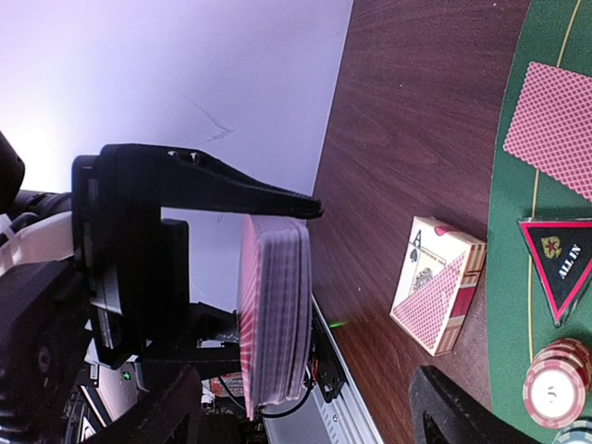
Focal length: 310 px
how far r the fingers from the red-backed card at (549, 136)
[1] 18.3cm
[2] 5.9cm
[3] 10.4cm
[4] 32.3cm
1
How far to the left or right of where the gripper is pointing is the black triangular marker at (560, 244)?
[1] right by 13.5cm
[2] left by 13.5cm
1
What is the projected distance from the fingertips to the black triangular marker at (560, 244) along the approach direction?
[1] 4.8cm
[2] 3.0cm
1
